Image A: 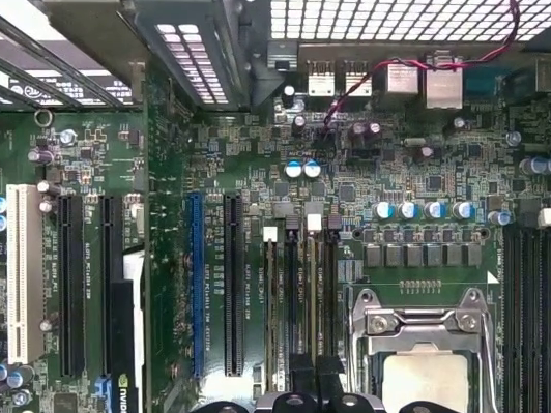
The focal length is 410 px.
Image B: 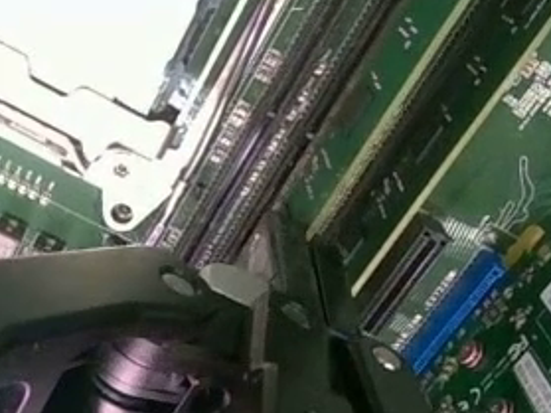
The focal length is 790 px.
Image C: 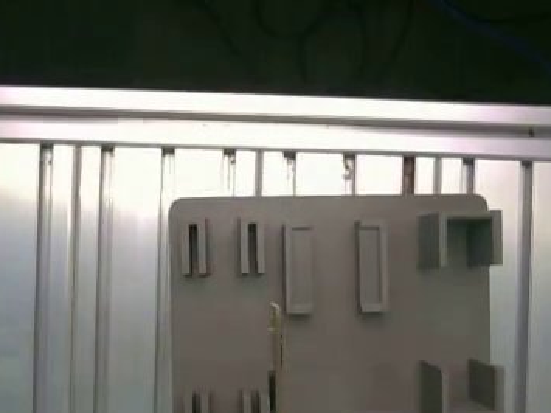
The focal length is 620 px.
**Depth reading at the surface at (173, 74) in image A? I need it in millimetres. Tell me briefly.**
155 millimeters, roughly.

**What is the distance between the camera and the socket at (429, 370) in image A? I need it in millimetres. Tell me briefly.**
201 millimeters.

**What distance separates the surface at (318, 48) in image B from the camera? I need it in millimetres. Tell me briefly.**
179 millimeters or so.

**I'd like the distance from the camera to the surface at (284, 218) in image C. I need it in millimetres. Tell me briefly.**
About 399 millimeters from the camera.

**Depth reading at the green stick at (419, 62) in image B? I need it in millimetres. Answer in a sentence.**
Its depth is about 159 millimeters.

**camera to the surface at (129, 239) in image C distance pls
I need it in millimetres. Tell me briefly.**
Approximately 399 millimeters.

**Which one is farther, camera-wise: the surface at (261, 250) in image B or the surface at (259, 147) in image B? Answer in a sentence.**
The surface at (259, 147) in image B lies farther out.

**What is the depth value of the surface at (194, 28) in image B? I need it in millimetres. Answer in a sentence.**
The camera is 173 millimeters from the surface at (194, 28) in image B.

